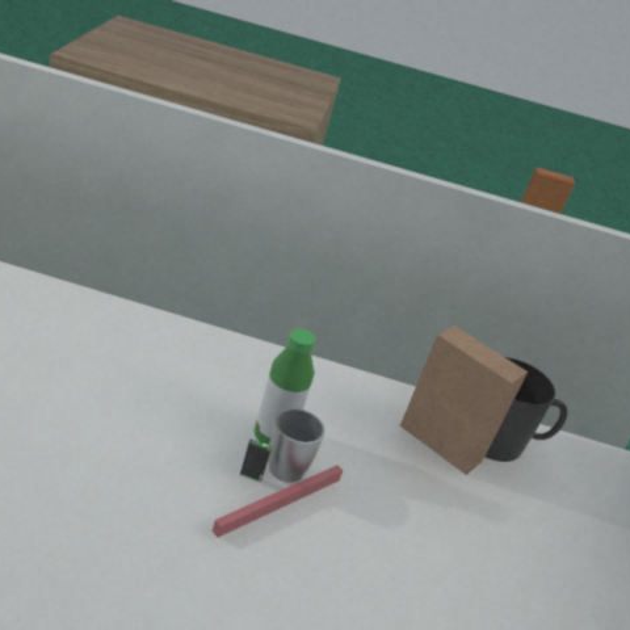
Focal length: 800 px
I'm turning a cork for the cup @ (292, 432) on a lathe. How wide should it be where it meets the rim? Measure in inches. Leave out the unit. 2.1
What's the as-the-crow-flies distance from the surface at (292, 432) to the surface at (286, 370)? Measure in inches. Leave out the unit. 3.4
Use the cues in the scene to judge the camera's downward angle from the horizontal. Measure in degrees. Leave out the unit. 33
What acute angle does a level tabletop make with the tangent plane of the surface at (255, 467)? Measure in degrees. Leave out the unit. 90
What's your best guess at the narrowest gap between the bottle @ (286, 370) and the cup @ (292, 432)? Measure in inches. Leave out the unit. 0.2
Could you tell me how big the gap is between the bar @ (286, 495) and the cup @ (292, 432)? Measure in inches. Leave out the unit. 0.3
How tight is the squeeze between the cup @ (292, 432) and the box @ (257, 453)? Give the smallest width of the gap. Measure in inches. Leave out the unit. 0.3
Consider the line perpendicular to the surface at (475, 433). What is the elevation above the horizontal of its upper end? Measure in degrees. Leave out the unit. 0
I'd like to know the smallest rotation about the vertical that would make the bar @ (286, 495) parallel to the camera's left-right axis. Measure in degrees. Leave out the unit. 41
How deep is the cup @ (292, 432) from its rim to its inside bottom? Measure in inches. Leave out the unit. 2.7
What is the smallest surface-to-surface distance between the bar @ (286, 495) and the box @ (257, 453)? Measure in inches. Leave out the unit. 1.2
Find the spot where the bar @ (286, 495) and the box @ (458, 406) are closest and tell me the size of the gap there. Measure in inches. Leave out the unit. 5.8
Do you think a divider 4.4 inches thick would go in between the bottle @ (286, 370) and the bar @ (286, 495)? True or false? False
